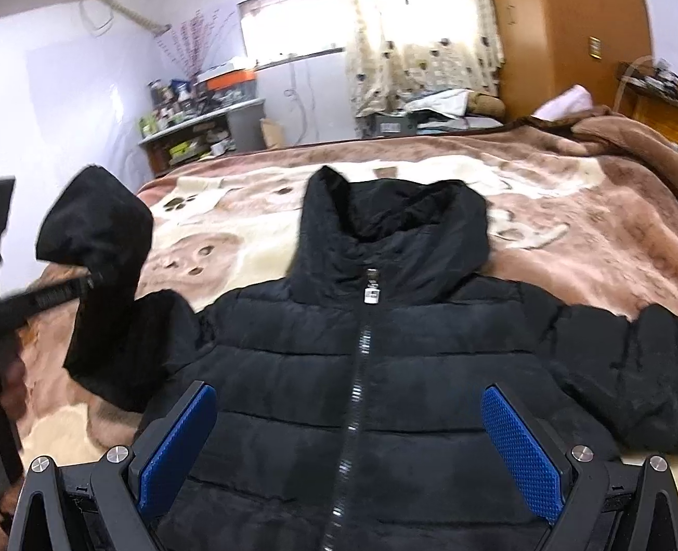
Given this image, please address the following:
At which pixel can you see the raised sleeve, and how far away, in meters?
[100, 237], 0.236 meters

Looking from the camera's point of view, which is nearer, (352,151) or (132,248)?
(132,248)

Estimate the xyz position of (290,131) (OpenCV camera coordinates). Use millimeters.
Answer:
(-318, -951, 1948)

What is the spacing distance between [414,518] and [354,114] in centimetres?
190.5

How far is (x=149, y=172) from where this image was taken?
1.787 m

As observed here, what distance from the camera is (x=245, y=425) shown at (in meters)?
0.258

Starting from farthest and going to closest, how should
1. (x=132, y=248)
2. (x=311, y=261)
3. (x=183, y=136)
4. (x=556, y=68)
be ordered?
(x=183, y=136), (x=556, y=68), (x=311, y=261), (x=132, y=248)

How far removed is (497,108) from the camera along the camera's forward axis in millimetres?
1353

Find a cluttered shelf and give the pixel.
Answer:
(193, 123)

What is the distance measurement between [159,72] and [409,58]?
5.530ft

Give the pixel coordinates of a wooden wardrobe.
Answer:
(568, 24)

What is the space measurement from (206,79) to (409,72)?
1.248m

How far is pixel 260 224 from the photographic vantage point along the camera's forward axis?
2.178ft

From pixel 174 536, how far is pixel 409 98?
2.003 m

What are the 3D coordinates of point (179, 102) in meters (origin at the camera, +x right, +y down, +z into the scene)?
(-1.076, -1.180, 1.742)

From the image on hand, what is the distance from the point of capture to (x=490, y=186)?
65.4 centimetres

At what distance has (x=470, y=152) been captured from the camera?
847 mm

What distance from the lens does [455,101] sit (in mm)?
1426

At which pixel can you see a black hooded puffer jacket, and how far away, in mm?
(375, 414), 256 mm

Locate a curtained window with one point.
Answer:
[417, 24]

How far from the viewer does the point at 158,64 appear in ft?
5.380

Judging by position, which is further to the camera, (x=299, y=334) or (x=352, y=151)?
(x=352, y=151)
